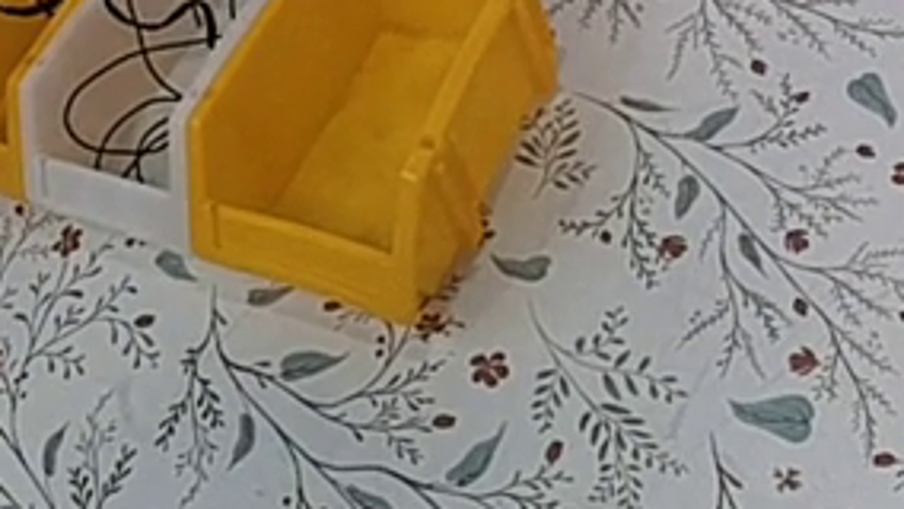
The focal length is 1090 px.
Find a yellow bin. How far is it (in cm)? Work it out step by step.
Location: (354, 135)
Opposite edges: (248, 34), (508, 162)
Span in the image = √((508 − 248)² + (162 − 34)²) = 290 px
Actual span ≈ 13.4 cm
Distance = focal length × actual span / span in the image = 1090 × 13.4 / 290 = 50.4 cm
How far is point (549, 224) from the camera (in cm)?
48.2
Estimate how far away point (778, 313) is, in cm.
42.3
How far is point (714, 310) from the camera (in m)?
0.433
